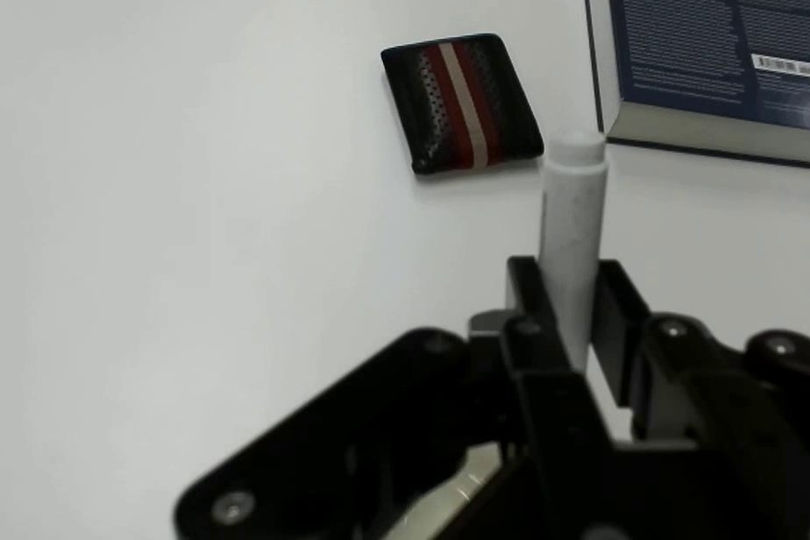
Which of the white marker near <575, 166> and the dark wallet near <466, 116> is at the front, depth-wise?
The white marker
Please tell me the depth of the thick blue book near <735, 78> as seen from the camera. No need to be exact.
46 centimetres
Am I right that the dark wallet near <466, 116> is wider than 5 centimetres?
Yes
